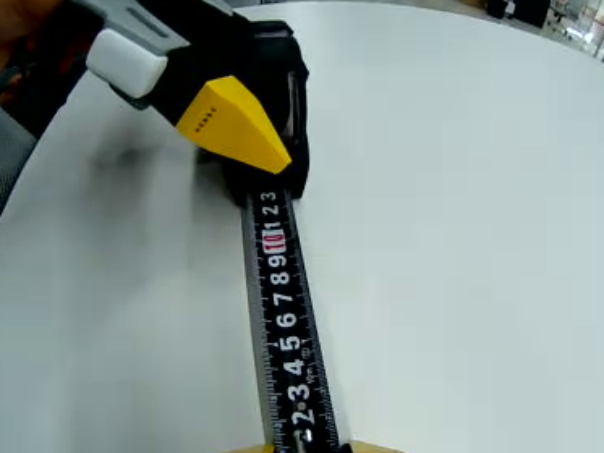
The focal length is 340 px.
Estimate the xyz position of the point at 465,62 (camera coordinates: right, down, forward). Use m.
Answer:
(0.184, -0.197, 0.333)

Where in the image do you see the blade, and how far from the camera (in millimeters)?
[292,324], 127 millimeters

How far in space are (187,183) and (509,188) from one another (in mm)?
208

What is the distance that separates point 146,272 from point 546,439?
21.5 centimetres

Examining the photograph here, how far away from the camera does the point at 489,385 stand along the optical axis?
0.410ft

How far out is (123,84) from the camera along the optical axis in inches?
4.82

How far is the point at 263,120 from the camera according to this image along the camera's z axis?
14.1 cm

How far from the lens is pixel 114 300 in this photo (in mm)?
152

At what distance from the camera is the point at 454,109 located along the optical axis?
0.850 ft

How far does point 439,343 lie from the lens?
13.8 cm

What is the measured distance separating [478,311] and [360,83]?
212mm

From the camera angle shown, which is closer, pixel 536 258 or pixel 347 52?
pixel 536 258

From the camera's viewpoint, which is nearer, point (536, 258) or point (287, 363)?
point (287, 363)

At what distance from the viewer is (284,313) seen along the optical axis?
0.130 m

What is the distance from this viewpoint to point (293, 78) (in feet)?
0.489

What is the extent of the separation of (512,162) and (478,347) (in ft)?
0.504

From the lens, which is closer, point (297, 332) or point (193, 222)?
point (297, 332)

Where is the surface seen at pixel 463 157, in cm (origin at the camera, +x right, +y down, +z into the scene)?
(11.1, -5.1, 21.8)
